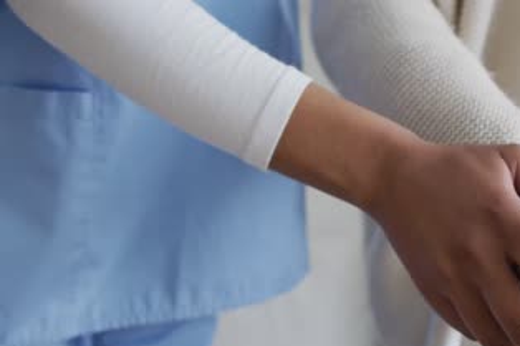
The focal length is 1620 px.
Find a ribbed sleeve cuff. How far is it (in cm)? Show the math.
Position in the image: (275, 118)
Edges: (252, 164), (297, 70)
Size in pixels = √((297 − 252)² + (164 − 70)²) = 104 px
Real size ≈ 7.0 cm
Depth = focal length × real size / size in pixels = 1620 × 7.0 / 104 = 109.0 cm
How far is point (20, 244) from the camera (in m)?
1.233
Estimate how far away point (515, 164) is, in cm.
108.4
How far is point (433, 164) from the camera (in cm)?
108.2
